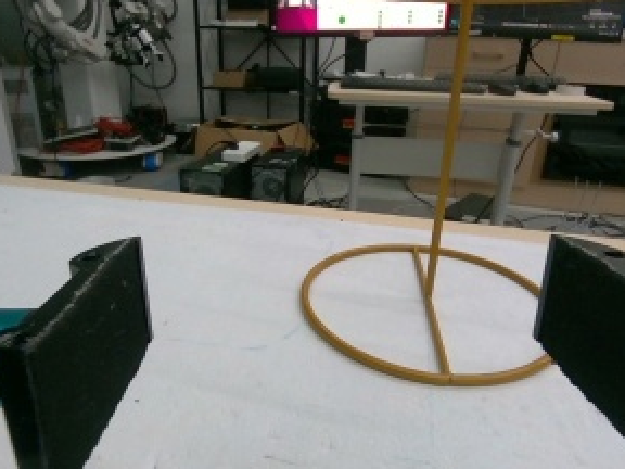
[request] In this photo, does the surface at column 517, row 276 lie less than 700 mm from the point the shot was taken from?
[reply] yes
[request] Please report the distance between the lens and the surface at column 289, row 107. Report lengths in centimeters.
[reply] 317.8 cm
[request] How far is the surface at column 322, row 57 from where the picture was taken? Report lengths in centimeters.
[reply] 313.8 cm
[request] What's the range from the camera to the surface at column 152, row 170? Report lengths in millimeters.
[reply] 2897 mm
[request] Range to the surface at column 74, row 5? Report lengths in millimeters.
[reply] 2607 mm
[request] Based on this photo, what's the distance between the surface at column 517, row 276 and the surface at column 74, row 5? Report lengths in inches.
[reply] 119.0 in
